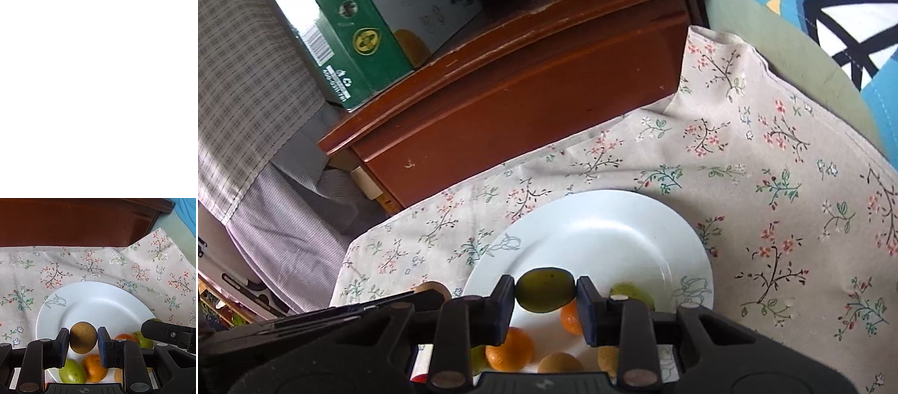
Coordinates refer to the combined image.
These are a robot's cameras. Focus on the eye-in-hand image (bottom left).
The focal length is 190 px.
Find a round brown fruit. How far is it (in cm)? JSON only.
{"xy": [83, 337], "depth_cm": 14.0}
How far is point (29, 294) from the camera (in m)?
0.279
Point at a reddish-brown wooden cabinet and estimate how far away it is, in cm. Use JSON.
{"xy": [39, 218], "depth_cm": 29.9}
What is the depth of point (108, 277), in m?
0.356
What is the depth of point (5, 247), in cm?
31.0
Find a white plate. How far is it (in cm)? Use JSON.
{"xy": [99, 303], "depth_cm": 30.6}
